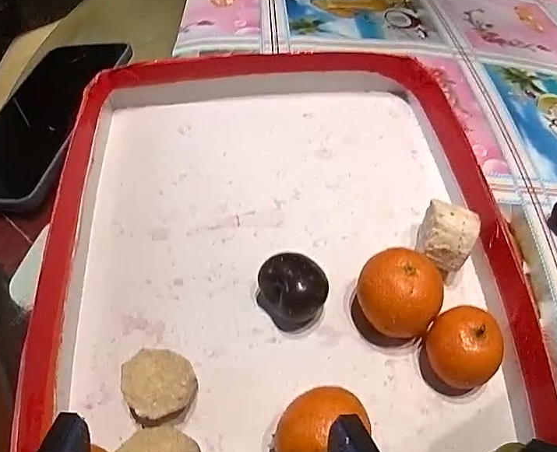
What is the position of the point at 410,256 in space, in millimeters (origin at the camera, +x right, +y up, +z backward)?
(53, -11, -189)

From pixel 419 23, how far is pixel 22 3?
41.4 cm

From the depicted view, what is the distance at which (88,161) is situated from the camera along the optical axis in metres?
0.246

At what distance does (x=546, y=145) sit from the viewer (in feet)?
0.935

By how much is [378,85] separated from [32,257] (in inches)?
9.21

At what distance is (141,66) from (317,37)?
0.146 m

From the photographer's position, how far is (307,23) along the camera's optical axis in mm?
368

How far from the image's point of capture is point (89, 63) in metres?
0.325

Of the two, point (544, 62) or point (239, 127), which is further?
point (544, 62)

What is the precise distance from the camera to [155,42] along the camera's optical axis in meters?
0.361

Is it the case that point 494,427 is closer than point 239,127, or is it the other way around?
point 494,427

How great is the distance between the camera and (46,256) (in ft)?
0.626

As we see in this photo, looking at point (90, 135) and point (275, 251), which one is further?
point (90, 135)

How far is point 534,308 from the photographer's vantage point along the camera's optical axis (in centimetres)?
17.9

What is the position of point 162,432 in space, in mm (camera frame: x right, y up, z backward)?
(-36, -66, -140)

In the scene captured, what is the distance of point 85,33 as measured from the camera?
38.4 centimetres

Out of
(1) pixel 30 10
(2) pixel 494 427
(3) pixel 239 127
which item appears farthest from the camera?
(1) pixel 30 10

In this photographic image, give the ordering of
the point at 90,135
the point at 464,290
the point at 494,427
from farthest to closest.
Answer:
the point at 90,135, the point at 464,290, the point at 494,427

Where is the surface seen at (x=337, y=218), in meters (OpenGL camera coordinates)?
(0.029, 0.004, -0.237)

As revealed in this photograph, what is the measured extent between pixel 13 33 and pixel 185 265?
17.09 inches

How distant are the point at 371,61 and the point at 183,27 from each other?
0.549 ft

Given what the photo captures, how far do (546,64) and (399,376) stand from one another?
1.046 feet

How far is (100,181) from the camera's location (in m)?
0.255
